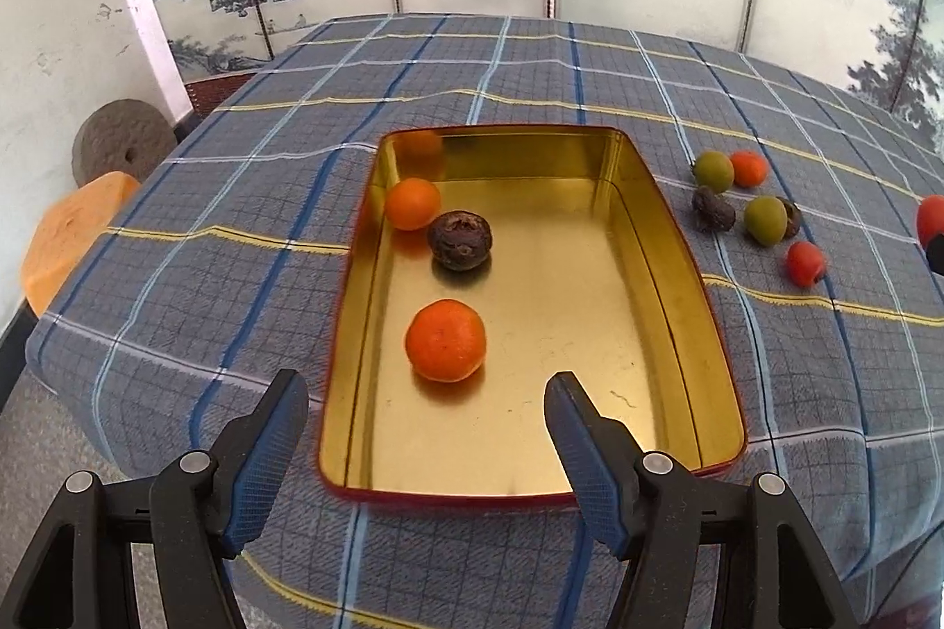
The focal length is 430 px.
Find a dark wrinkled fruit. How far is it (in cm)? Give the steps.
Position in the image: (458, 237)
Edge pixels: (427, 240), (491, 240)
Apparent size = 491 - 427 = 64 px
Physical size ≈ 3.8 cm
Depth = focal length × physical size / apparent size = 430 × 3.8 / 64 = 25.5 cm
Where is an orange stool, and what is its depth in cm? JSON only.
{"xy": [69, 228], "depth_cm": 64.4}
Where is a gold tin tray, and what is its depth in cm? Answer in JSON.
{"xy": [589, 287], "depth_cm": 24.5}
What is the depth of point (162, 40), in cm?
130.5
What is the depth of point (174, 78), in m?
1.448
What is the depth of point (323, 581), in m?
0.159
